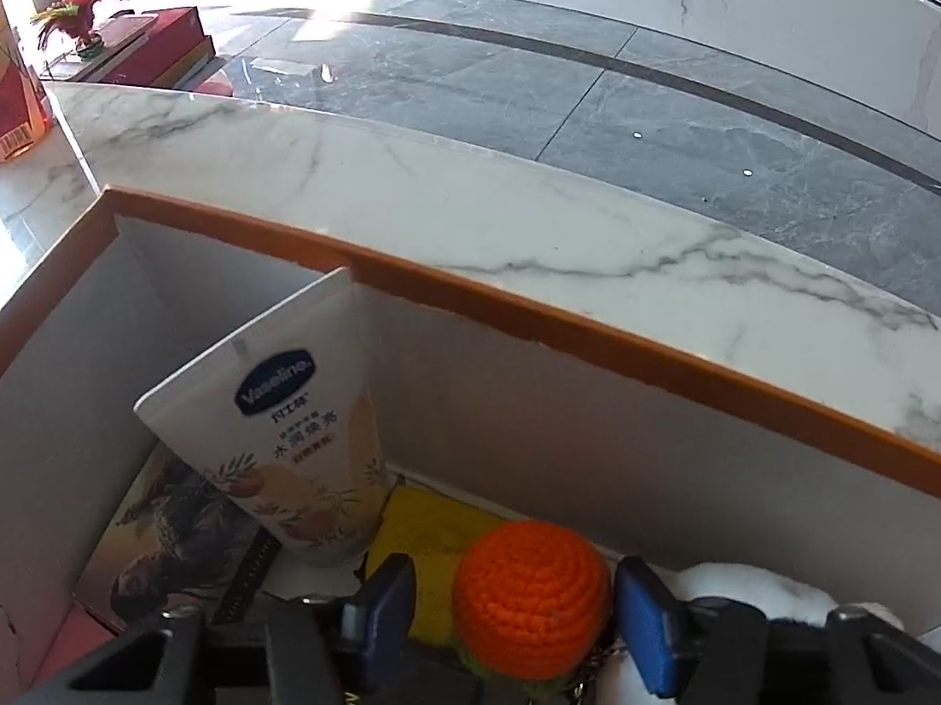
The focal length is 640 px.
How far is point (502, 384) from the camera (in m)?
0.156
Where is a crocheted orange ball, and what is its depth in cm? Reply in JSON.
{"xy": [530, 586], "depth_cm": 15.0}
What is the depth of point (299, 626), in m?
0.088
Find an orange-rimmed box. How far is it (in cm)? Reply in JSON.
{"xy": [677, 459], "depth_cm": 15.2}
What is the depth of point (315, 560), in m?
0.204
